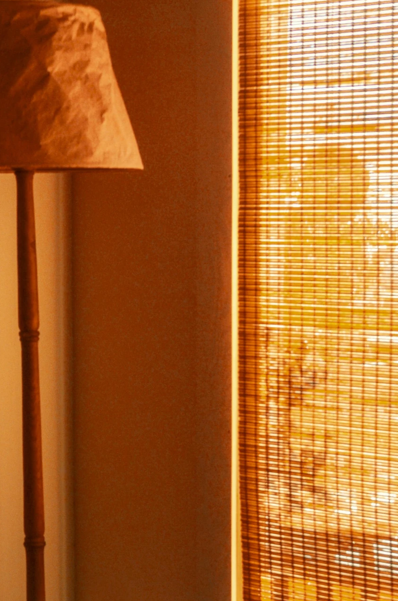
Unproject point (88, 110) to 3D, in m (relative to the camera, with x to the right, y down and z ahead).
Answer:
(-0.22, -0.38, 2.14)

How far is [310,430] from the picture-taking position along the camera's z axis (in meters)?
2.36

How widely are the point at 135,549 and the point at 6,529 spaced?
33 cm

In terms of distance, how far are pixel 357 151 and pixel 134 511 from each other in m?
1.06

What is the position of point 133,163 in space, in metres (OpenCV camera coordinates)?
(-0.14, -0.29, 2.25)

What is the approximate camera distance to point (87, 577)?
279cm

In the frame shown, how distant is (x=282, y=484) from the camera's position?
2.40 metres

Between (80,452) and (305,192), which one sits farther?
(80,452)

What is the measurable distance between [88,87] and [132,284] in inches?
26.0

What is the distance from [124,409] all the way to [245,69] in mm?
889

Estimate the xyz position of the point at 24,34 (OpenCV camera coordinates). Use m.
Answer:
(-0.34, -0.51, 2.09)

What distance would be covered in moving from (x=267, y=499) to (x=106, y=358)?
594 millimetres

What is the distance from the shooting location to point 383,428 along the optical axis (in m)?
2.25

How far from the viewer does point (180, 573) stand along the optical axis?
258cm

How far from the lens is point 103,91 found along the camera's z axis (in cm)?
218

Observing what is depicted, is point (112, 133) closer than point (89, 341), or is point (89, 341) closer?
point (112, 133)

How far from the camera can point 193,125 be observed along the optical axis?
2.56 meters

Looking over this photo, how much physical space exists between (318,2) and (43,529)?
4.29 ft

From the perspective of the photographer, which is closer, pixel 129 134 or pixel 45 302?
pixel 129 134

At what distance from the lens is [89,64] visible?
2160 mm

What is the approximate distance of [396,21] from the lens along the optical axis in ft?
7.33
